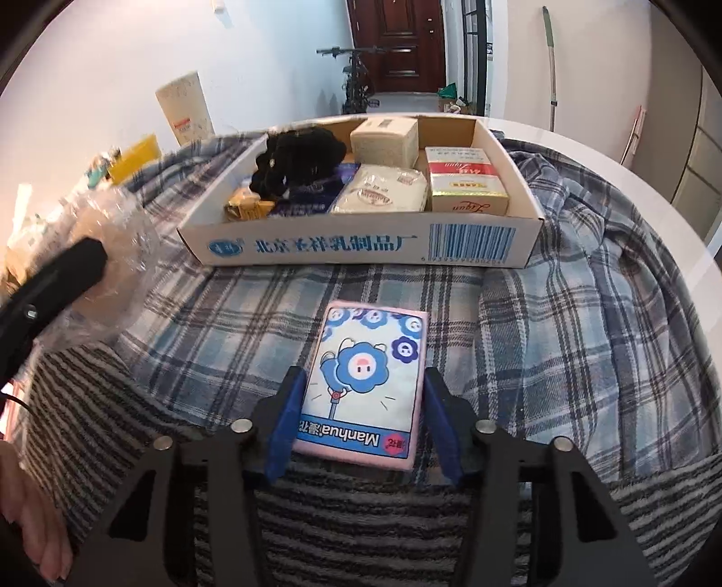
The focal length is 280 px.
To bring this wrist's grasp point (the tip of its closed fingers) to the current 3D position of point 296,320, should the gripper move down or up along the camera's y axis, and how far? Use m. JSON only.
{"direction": "up", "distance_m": 0.026}

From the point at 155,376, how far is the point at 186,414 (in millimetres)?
41

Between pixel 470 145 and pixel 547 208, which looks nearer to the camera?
pixel 547 208

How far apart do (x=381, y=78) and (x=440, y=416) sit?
420.3cm

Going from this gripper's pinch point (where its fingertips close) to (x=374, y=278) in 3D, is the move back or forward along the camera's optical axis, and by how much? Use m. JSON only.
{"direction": "forward", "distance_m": 0.036}

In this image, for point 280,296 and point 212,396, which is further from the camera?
point 280,296

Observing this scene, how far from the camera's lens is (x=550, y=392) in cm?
10.7

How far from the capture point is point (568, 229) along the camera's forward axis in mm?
158

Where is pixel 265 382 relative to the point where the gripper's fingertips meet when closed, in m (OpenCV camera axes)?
(-0.051, 0.006, 0.007)

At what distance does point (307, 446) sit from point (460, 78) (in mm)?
3377

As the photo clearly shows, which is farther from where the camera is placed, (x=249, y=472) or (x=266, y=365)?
(x=266, y=365)

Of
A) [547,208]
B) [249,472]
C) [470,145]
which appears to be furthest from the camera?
[470,145]

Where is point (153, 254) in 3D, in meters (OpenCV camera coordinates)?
(-0.086, -0.020, 0.091)

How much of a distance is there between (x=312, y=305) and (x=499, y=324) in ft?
0.346

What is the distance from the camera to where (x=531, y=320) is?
0.425ft

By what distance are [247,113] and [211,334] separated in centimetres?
136.6

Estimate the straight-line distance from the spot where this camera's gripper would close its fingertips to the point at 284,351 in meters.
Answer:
0.047

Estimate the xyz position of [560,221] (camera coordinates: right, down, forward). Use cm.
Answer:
(15.0, -6.0, 16.2)

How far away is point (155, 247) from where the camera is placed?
0.091 meters

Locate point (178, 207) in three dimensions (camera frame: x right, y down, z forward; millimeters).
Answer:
(-225, -117, 275)

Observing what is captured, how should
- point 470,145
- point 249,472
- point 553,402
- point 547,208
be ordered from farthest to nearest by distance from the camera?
point 470,145 → point 547,208 → point 553,402 → point 249,472

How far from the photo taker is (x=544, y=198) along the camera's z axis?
0.166m

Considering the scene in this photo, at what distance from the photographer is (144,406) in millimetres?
104

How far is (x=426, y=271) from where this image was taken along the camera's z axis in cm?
16.3

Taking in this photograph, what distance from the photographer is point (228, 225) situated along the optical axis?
15.4cm

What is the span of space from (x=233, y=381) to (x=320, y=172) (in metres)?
0.162

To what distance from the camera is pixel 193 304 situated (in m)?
0.176
